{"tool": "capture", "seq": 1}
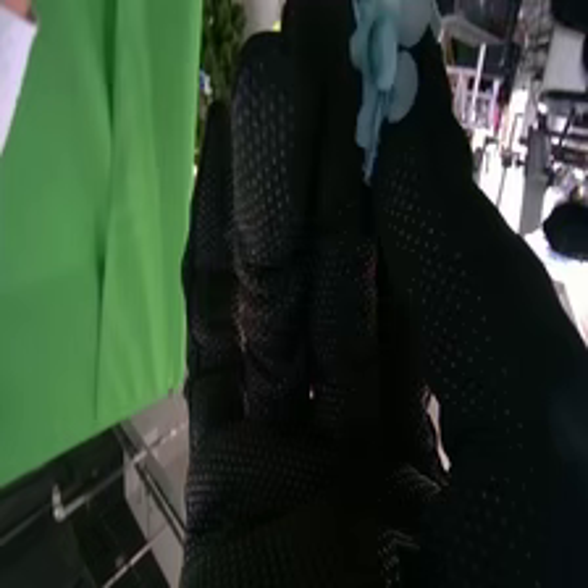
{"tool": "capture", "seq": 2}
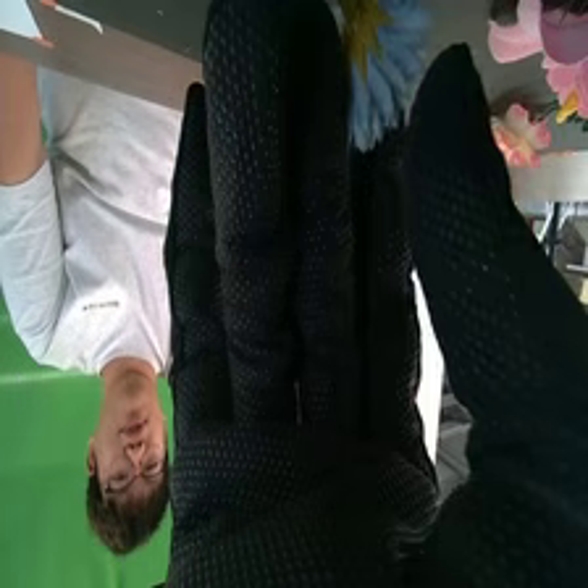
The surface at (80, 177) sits 60.5 centimeters from the camera.
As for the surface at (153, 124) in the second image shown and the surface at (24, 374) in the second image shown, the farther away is the surface at (24, 374) in the second image shown.
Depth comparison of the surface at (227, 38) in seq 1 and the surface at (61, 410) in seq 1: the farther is the surface at (227, 38) in seq 1.
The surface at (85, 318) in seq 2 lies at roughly 67.2 centimeters from the camera.
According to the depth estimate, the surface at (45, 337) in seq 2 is 63.3 centimeters from the camera.
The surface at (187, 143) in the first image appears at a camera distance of 101.8 centimeters.
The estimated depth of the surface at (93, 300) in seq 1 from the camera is 94.7 centimeters.
